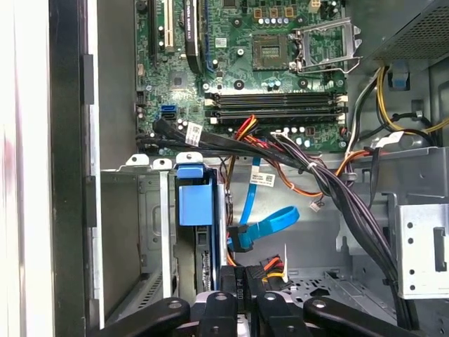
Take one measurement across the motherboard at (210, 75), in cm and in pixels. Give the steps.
Physical size ≈ 24.4 cm
Endpoints: (136, 75), (344, 75)
Size in the image = 344 - 136 = 208 px
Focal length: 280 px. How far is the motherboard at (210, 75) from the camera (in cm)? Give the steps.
Distance from the camera = focal length · physical size / size in the image = 280 · 24.4 / 208 = 32.8 cm
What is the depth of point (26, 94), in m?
0.343
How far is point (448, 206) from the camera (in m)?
0.177
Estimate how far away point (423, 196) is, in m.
0.202
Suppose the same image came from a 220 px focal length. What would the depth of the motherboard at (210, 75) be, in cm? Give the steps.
Distance from the camera = focal length · physical size / size in the image = 220 · 24.4 / 208 = 25.8 cm
